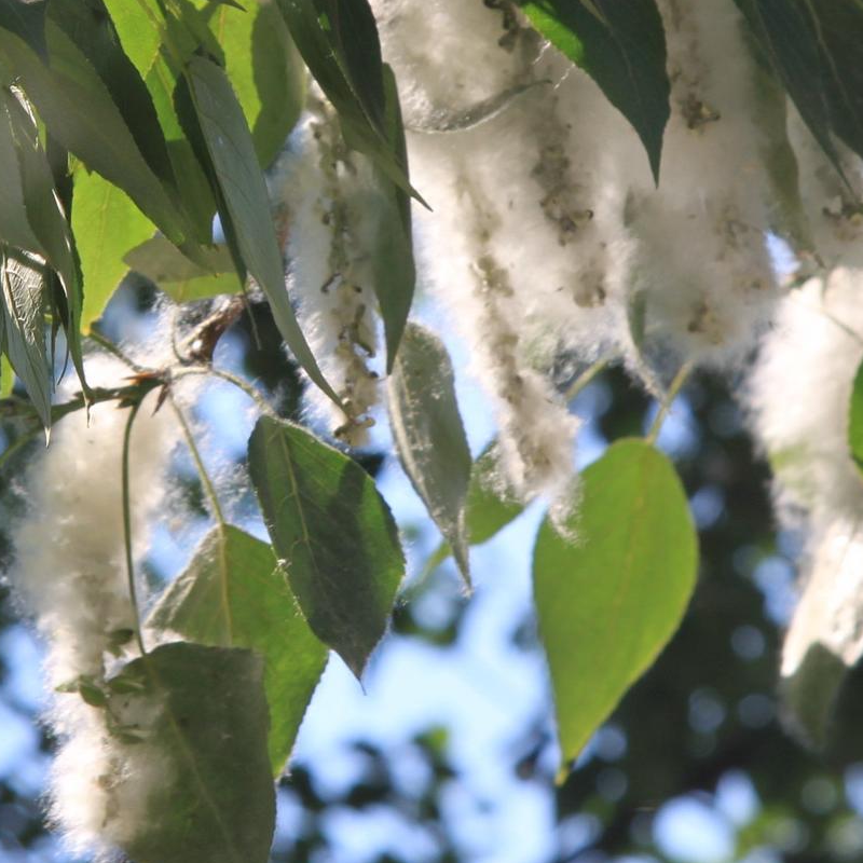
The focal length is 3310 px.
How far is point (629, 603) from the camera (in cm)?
77.6
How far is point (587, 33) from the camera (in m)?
0.638
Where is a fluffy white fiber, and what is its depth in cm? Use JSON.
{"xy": [91, 599], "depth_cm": 70.6}
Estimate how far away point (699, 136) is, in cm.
68.6
